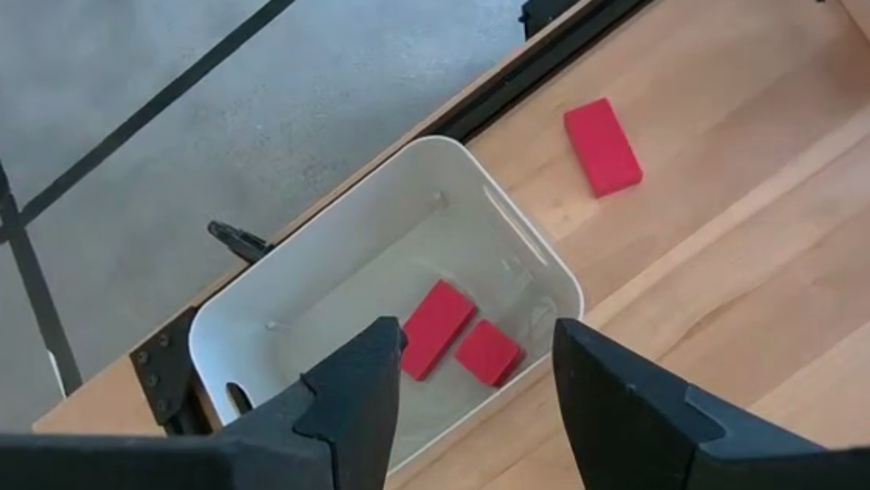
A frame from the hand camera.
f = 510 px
Is the white tray at pixel (x=294, y=305) at a distance of less than 40 centimetres from the tips of the gripper fingers? Format: JSON
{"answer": true}
